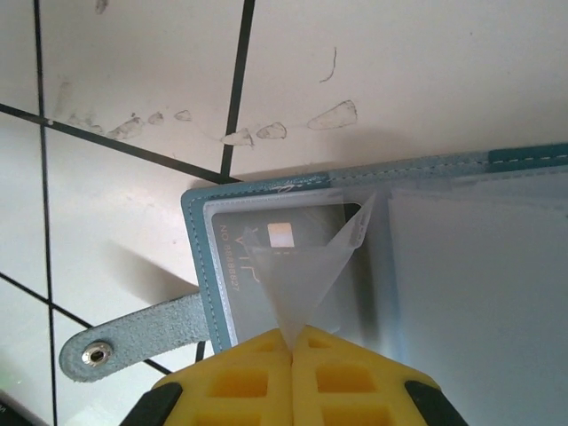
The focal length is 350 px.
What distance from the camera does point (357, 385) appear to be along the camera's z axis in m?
0.071

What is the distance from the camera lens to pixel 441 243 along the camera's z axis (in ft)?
0.326

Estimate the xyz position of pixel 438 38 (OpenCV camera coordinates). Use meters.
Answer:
(0.040, -0.046, 0.089)

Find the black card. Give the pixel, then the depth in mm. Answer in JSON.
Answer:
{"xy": [241, 253], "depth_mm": 123}

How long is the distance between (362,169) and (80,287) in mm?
157

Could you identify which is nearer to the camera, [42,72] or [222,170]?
[222,170]

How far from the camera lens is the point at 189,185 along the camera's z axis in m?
0.133

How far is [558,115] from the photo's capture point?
0.272 feet

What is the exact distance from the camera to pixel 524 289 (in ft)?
0.305

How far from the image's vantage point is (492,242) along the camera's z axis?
93 millimetres

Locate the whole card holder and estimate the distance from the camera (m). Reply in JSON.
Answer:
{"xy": [479, 266], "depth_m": 0.096}

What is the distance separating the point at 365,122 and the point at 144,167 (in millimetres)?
89

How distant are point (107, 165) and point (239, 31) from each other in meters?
0.081

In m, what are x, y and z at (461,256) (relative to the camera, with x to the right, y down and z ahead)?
(0.050, 0.011, 0.097)

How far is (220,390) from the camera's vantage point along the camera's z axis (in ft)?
0.225

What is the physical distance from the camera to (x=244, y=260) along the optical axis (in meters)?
0.124

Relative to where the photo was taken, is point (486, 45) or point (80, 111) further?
point (80, 111)

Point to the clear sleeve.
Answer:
(311, 275)

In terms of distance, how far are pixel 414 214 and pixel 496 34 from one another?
4.9 cm

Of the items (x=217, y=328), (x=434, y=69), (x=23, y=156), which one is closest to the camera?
(x=434, y=69)
